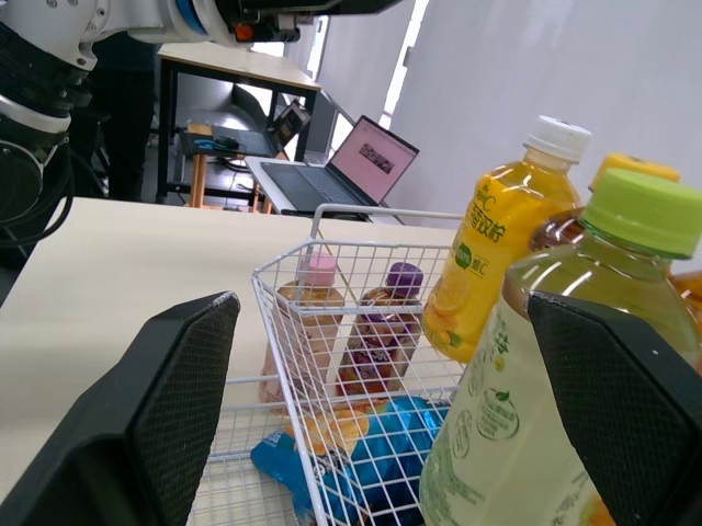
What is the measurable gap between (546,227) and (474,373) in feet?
0.33

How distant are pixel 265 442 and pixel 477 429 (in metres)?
0.23

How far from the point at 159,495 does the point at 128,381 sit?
0.02m

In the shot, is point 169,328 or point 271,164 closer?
point 169,328

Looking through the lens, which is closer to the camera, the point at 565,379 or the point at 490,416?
the point at 565,379

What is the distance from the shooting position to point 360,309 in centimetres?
33.6

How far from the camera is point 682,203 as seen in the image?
4.73 inches

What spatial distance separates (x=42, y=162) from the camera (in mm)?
302

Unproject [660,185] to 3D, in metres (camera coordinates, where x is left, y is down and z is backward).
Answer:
(-0.091, -0.024, -0.124)

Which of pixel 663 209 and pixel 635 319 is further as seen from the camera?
pixel 663 209

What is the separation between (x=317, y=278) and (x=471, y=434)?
19.1 cm

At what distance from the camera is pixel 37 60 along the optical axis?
0.896 feet

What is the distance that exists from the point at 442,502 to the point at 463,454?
0.03 metres

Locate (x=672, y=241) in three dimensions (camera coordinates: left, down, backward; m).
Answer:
(-0.094, -0.008, -0.124)

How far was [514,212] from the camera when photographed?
0.24 metres

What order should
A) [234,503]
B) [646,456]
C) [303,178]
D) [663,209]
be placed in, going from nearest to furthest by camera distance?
[646,456] → [663,209] → [234,503] → [303,178]

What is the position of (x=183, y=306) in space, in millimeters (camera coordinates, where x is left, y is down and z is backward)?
(33, 8, -84)

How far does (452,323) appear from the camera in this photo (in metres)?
0.28

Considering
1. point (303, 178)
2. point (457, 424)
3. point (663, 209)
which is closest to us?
point (663, 209)

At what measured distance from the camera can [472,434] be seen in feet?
0.57

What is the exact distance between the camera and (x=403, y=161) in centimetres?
114.8

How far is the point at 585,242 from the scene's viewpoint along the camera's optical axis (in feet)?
0.46

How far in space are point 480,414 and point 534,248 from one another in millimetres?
109
